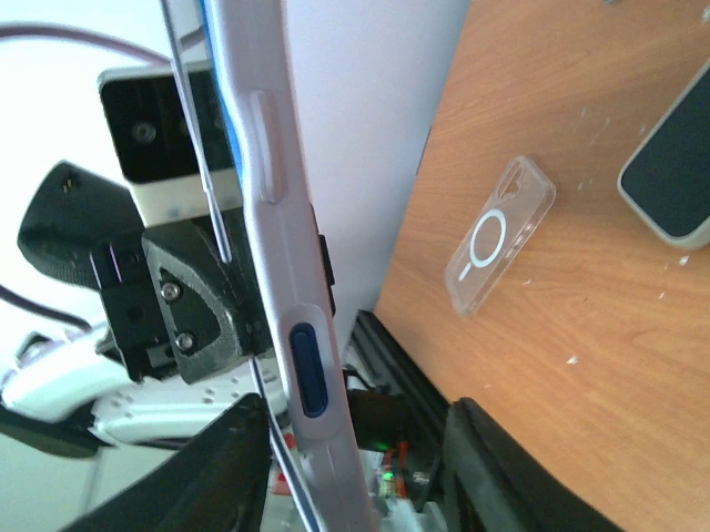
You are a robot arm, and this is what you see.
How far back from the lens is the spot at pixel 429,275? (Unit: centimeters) It's about 53.4 cm away.
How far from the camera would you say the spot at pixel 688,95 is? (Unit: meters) 0.238 m, roughly.
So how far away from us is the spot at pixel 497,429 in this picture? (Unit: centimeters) Close to 7.6 cm.
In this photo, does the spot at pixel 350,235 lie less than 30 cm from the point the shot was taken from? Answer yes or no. No
